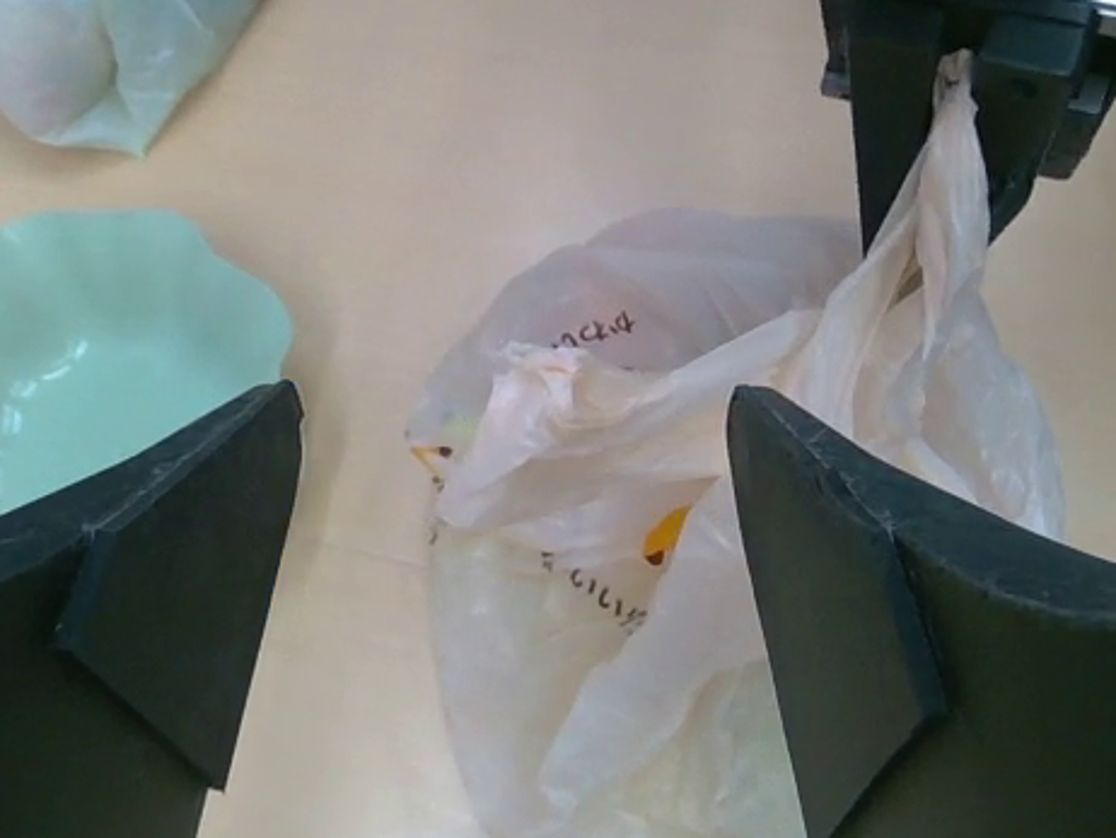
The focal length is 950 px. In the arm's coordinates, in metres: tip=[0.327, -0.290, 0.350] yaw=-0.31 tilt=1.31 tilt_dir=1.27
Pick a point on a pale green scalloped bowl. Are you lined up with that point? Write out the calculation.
Pale green scalloped bowl: at (71, 339)
Going straight down, the gripper lands at: (560, 582)
Error right in the image: about -0.260 m
Error up in the image: about 0.137 m
Image right, in the arm's axes = (cos(yaw), sin(yaw)) = (cos(-0.31), sin(-0.31)) = (0.952, -0.305)
Image up, in the arm's axes = (-sin(yaw), cos(yaw)) = (0.305, 0.952)
Move = error right * image right + error up * image up = -0.260 * (0.952, -0.305) + 0.137 * (0.305, 0.952) = (-0.206, 0.210) m
Target = tip + move = (0.327, -0.290) + (-0.206, 0.210) = (0.121, -0.080) m
Distance to move = sqrt((-0.206)^2 + 0.210^2) = 0.294 m
Lined up (within 0.02 m)? 0.294 >= 0.02, so no
